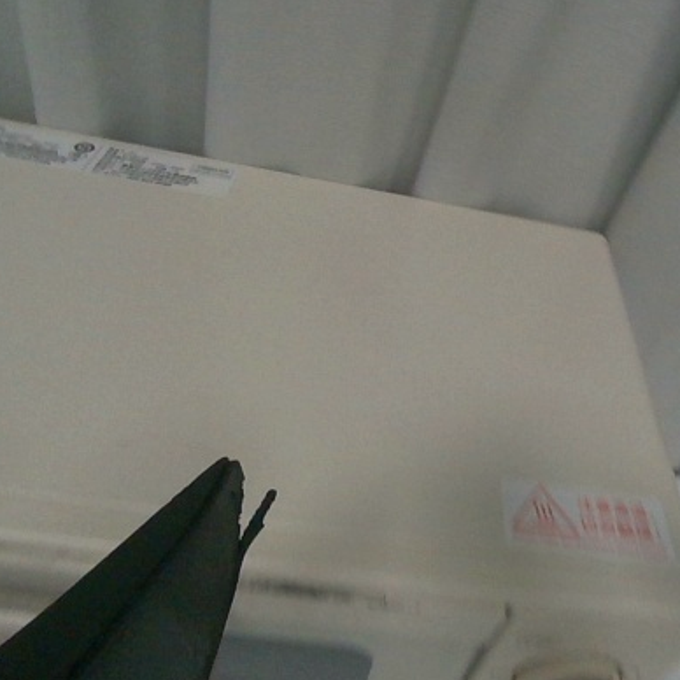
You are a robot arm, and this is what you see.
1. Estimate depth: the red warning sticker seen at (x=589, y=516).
8.7 inches
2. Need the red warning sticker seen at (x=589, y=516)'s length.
2.2 inches
